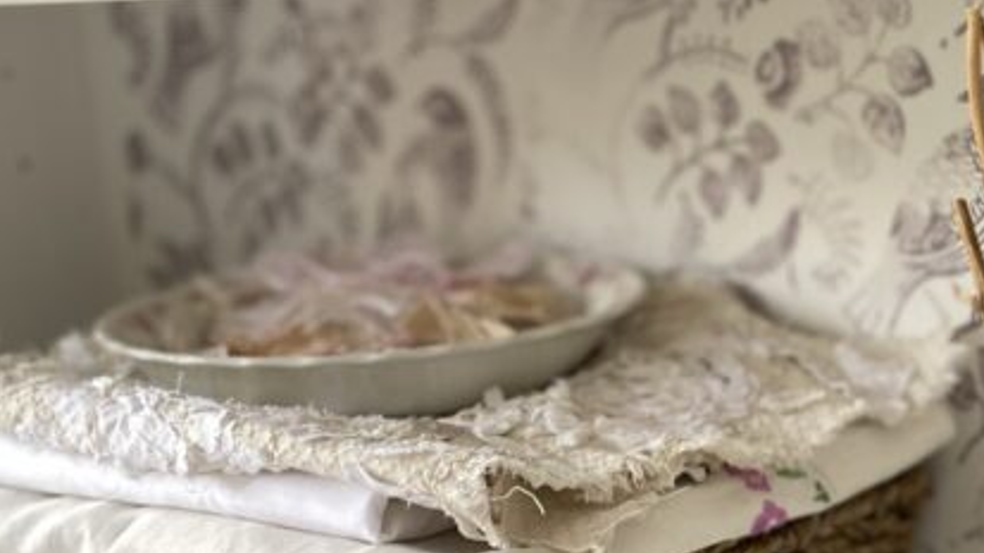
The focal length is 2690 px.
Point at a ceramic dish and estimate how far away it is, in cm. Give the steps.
Position in the image: (368, 373)
Edge pixels: (108, 358), (634, 303)
Size in the image = √((634 - 108)² + (358 - 303)²) = 529 px
Physical size ≈ 15.6 cm
Depth = focal length · physical size / size in the image = 2690 · 15.6 / 529 = 79.3 cm
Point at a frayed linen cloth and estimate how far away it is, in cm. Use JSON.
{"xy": [496, 446], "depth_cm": 70.7}
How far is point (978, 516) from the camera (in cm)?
85.7
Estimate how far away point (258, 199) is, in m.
1.009
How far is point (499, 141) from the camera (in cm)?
93.6
